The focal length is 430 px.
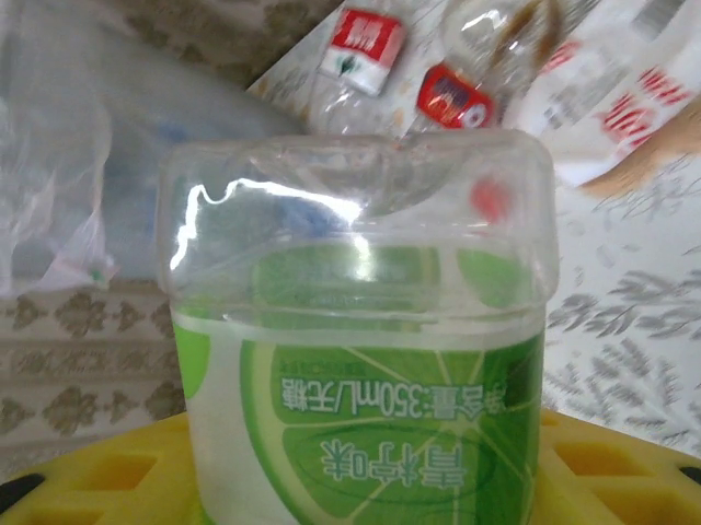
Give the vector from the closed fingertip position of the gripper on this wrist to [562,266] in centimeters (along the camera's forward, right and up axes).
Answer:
(16.8, 12.7, 3.3)

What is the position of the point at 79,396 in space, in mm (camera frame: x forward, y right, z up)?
(633, -410, -201)

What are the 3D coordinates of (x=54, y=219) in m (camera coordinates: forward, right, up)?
(0.294, -0.208, 0.030)

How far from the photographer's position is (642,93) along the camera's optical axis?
0.213 m

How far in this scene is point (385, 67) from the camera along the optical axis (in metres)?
0.376

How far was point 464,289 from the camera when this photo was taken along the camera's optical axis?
0.056 m

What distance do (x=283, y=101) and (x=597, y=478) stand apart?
0.570 meters

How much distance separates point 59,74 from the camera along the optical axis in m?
0.287

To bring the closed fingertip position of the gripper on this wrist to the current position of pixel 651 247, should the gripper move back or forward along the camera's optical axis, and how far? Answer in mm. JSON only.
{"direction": "forward", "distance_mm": 134}

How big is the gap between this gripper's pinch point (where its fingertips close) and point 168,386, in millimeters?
720

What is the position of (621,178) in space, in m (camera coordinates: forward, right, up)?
(0.242, 0.153, 0.048)

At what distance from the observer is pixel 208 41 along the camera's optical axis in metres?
0.558

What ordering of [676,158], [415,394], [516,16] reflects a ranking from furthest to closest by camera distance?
[516,16]
[676,158]
[415,394]

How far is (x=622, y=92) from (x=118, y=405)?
745mm

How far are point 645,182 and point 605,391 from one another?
4.63 inches

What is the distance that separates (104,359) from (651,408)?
0.707 m

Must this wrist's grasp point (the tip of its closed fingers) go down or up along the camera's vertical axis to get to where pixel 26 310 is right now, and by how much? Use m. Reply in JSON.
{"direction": "down", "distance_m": 0.033}

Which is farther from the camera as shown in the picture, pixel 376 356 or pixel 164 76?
pixel 164 76

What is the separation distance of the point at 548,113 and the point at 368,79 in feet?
0.588

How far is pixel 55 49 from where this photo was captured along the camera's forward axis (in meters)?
0.289

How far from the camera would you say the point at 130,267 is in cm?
38.9

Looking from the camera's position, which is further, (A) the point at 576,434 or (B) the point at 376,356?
(A) the point at 576,434

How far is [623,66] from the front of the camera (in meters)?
0.228

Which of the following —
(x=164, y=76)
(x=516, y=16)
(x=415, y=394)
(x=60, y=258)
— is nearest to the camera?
(x=415, y=394)

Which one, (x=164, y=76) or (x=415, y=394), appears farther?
(x=164, y=76)

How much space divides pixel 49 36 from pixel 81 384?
526mm

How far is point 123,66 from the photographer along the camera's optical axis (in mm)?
335
